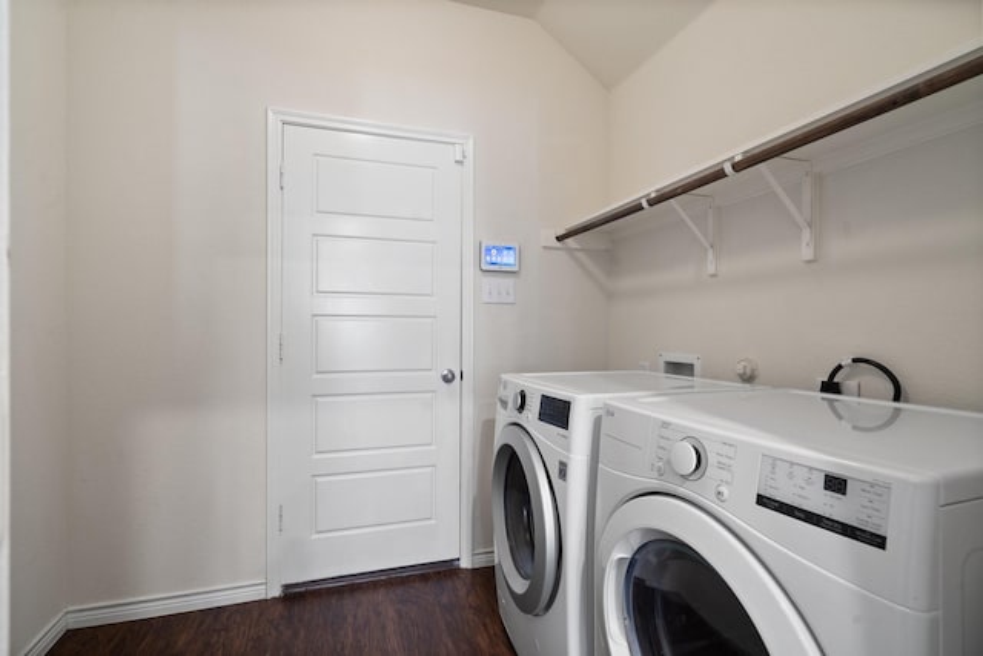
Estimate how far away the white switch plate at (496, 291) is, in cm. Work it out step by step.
Edges: (480, 290), (515, 290)
True size ≈ 17.1 cm
Apparent size = 515 - 480 = 35 px
Focal length ≈ 440 px
Depth = focal length × true size / apparent size = 440 × 17.1 / 35 = 215.0 cm
